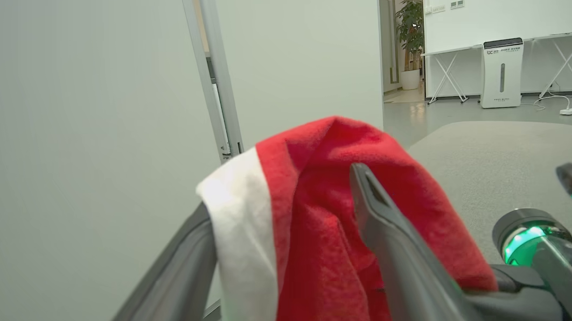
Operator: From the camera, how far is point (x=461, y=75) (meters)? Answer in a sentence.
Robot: The distance from the camera to point (x=461, y=75) is 3.356 m.
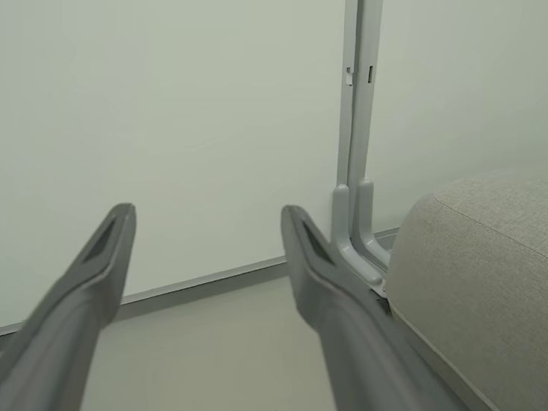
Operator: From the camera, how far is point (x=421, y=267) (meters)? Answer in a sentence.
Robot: The distance from the camera to point (x=421, y=267) is 0.624 m.
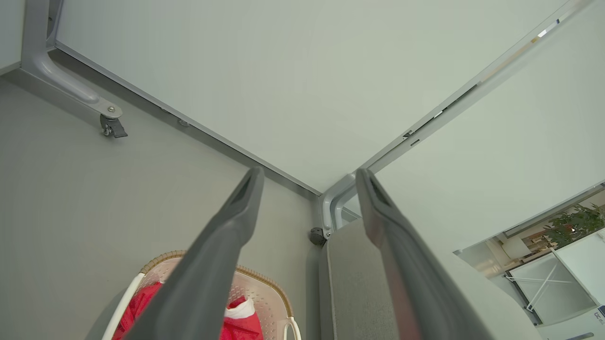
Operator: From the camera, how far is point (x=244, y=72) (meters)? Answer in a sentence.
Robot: The distance from the camera to point (x=244, y=72) is 0.620 m.
